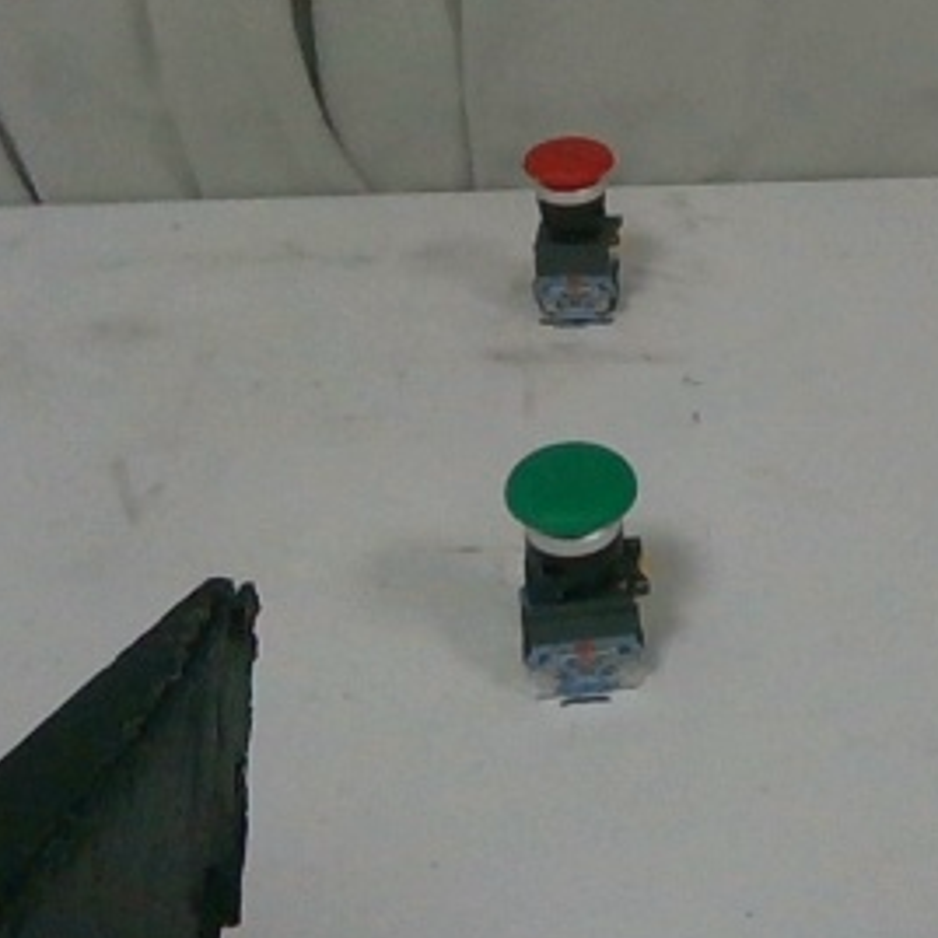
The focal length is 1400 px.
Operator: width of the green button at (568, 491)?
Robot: 3.7 cm
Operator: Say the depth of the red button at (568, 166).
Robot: 57.6 cm
